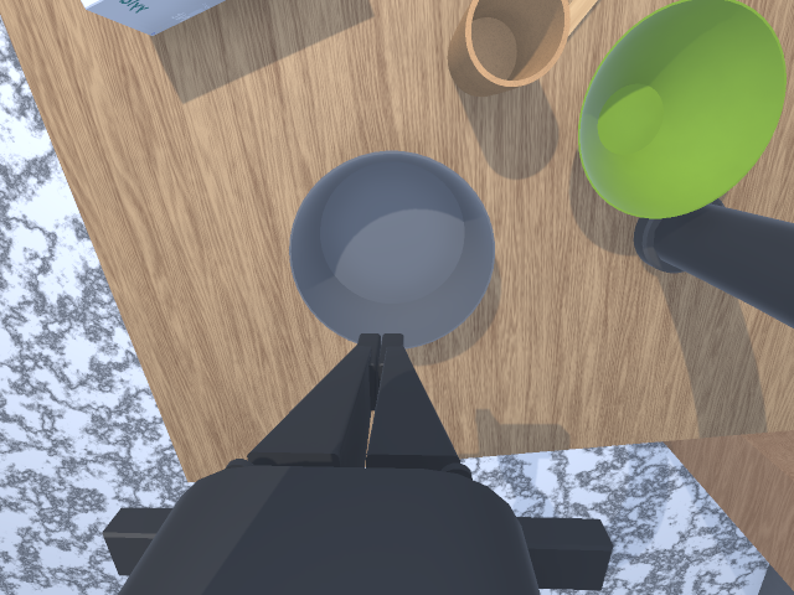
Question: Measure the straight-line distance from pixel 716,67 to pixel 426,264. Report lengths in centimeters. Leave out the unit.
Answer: 31.2

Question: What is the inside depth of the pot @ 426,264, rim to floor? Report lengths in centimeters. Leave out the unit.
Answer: 8.4

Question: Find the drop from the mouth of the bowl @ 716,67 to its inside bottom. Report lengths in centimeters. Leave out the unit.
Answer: 7.5

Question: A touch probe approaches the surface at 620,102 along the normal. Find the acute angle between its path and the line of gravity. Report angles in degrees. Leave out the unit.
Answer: 0

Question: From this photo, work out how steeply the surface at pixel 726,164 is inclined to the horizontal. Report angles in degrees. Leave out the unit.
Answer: 60

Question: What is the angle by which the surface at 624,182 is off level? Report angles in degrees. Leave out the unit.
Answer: 55

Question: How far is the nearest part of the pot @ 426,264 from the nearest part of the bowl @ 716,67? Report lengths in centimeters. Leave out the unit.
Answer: 9.0

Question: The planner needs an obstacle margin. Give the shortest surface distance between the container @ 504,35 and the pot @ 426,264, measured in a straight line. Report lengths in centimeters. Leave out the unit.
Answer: 6.6

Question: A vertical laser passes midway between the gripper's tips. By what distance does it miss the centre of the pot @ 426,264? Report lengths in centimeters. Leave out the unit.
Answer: 3.7

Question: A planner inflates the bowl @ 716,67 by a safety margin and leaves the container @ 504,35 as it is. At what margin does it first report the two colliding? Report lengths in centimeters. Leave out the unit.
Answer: 4.1

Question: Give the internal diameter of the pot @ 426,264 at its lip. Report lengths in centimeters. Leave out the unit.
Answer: 18.1

